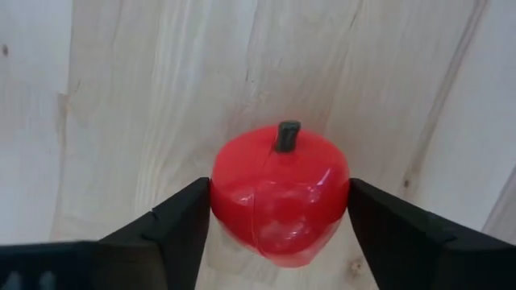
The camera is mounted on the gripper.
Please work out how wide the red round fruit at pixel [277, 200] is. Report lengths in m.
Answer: 0.052 m
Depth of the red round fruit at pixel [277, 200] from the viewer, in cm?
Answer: 8.6 cm
